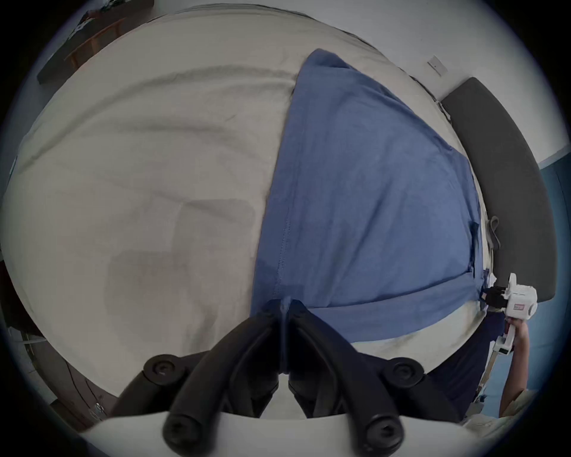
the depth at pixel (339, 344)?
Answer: roughly 6.2 cm
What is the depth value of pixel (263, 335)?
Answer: roughly 7.1 cm
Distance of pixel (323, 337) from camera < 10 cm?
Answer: yes
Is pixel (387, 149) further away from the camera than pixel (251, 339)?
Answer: yes
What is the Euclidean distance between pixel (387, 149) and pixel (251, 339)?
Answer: roughly 21.2 cm
